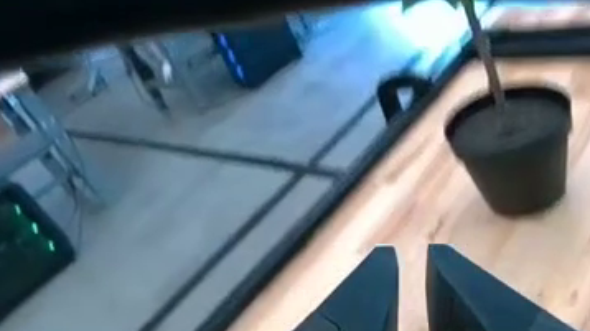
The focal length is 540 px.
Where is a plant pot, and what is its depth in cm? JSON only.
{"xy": [506, 144], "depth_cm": 48.2}
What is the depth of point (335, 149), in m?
2.678
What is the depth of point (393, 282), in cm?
8.7
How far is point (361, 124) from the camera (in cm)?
279.5
